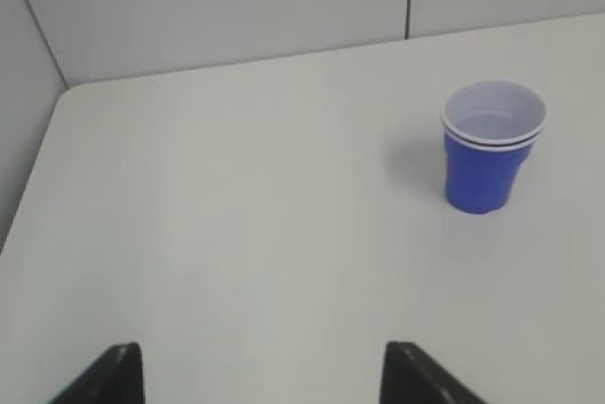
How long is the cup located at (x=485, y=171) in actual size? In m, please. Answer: About 0.104 meters.
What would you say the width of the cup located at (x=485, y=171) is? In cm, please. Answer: About 6.6 centimeters.
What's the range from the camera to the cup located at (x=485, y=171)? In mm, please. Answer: About 431 millimeters.
